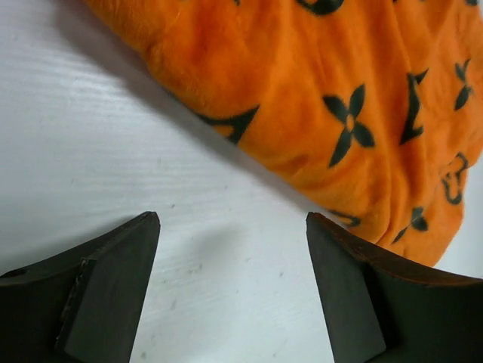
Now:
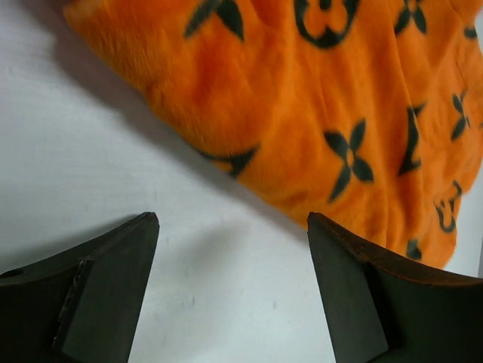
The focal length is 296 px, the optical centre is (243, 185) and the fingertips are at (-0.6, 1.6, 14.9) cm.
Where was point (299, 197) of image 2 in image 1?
[301, 160]
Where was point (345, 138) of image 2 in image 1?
[344, 103]
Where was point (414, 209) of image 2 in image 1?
[418, 176]
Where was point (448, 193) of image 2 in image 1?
[453, 165]
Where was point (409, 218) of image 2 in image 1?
[413, 185]
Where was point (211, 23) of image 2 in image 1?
out of view
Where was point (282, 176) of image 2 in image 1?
[282, 139]
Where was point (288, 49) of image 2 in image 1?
[284, 12]
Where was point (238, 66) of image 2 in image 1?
[234, 28]
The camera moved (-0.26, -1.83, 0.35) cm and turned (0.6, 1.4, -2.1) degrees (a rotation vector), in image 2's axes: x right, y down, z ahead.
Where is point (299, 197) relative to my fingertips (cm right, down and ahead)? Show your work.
In image 1: (301, 160)
Lens distortion: small
Corrected for the turn = (301, 160) rotated by (-0.6, -1.4, 2.1) degrees = (294, 165)
Disparity in y = 165 - 197 = -32 px
Pixels from centre = 165 - 185 = -20 px
Depth = (focal length * move down - pixels from centre * move ahead) / disparity = (296 * (-1.83) - (-20) * 0.35) / (-32) = (-541.68 - (-7)) / (-32) = -534.68 / (-32) = 16.7 cm
Right of the camera = (x - centre x) * depth / focal length = (299 - 243) * 16.7 / 296 = 3.2 cm
Down from the camera = (y - centre y) * depth / focal length = (197 - 185) * 16.7 / 296 = 0.7 cm
From the fingertips = (right, down, depth) - fingertips = (3.2, 0.7, 16.7) - (-0.6, 1.6, 14.9) = (3.8, -0.9, 1.8) cm
If I closed now, would that point be between the fingertips? no
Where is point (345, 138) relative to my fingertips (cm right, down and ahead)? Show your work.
In image 1: (344, 103)
Lens distortion: small
Corrected for the turn = (344, 103) rotated by (-0.6, -1.4, 2.1) degrees = (339, 111)
Disparity in y = 111 - 138 = -27 px
Pixels from centre = 111 - 185 = -74 px
Depth = (focal length * move down - pixels from centre * move ahead) / disparity = (296 * (-1.83) - (-74) * 0.35) / (-27) = (-541.68 - (-25.9)) / (-27) = -515.78 / (-27) = 19.1 cm
Right of the camera = (x - centre x) * depth / focal length = (345 - 243) * 19.1 / 296 = 6.6 cm
Down from the camera = (y - centre y) * depth / focal length = (138 - 185) * 19.1 / 296 = -3.0 cm
From the fingertips = (right, down, depth) - fingertips = (6.6, -3.0, 19.1) - (-0.6, 1.6, 14.9) = (7.2, -4.6, 4.2) cm
If I closed now, would that point be between the fingertips? no
